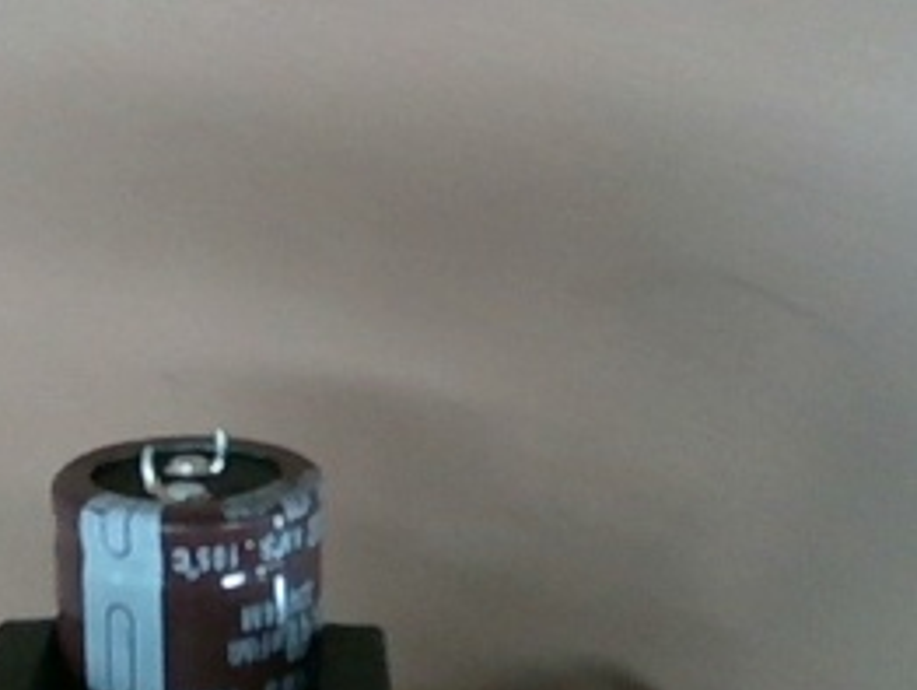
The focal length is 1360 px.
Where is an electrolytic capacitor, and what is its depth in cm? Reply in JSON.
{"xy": [183, 534], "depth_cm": 14.2}
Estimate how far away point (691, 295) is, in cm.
24.0
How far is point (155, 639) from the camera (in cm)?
14.3
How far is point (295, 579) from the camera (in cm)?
14.7
